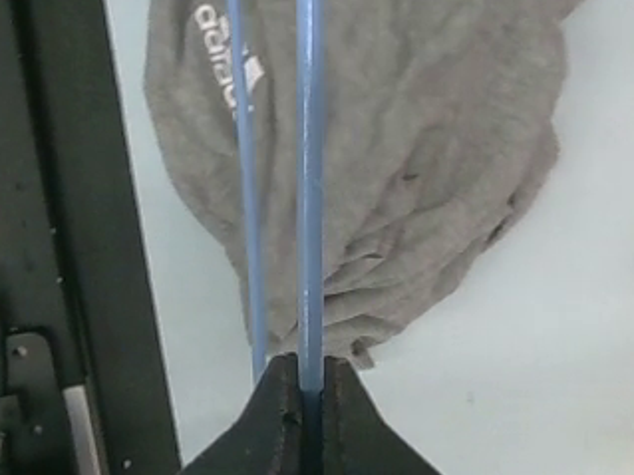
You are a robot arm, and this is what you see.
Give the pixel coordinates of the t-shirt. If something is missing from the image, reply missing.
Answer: (432,94)
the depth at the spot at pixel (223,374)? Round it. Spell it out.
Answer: Forty-one centimetres
